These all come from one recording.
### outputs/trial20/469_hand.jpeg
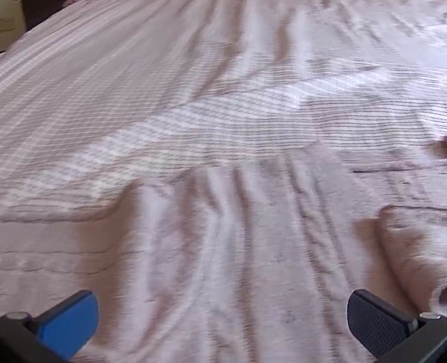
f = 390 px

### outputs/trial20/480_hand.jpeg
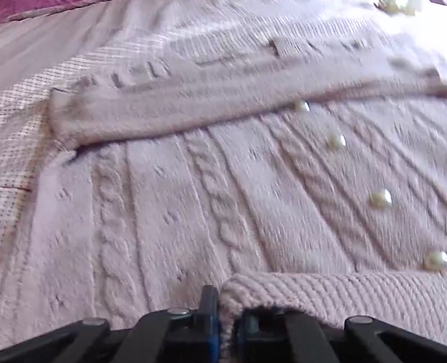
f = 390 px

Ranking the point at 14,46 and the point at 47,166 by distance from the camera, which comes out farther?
the point at 14,46
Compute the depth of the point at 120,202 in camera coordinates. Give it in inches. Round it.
about 10 inches
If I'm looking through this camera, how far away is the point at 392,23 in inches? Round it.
about 27 inches
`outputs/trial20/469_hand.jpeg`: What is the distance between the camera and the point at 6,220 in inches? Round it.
about 13 inches
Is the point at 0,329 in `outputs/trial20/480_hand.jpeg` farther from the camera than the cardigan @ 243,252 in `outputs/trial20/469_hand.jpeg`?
no
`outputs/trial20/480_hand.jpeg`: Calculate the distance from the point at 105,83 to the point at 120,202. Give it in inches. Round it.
about 10 inches
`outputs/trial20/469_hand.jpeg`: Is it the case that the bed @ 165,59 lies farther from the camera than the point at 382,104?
yes
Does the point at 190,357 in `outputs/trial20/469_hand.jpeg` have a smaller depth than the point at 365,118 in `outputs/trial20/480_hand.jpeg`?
yes
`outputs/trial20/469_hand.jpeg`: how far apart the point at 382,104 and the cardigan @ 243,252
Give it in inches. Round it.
about 11 inches
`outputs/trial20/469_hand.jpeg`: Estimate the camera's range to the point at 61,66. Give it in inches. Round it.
about 27 inches
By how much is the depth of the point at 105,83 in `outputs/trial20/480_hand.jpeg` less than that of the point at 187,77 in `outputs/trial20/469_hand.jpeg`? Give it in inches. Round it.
5 inches
